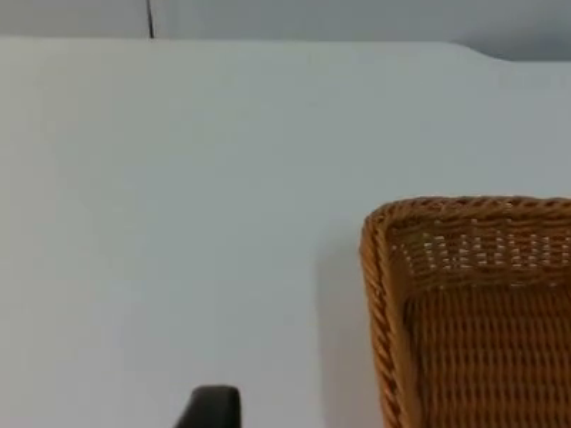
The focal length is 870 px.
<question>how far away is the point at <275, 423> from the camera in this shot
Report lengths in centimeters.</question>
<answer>about 49.8 cm</answer>
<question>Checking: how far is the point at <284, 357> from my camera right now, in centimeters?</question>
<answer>about 53.0 cm</answer>
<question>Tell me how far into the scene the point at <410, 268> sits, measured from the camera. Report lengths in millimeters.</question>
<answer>about 553 mm</answer>
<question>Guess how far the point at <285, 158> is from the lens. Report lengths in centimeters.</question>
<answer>about 65.8 cm</answer>
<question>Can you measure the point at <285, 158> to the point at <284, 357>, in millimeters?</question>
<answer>about 182 mm</answer>
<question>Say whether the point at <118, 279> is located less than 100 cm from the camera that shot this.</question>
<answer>yep</answer>
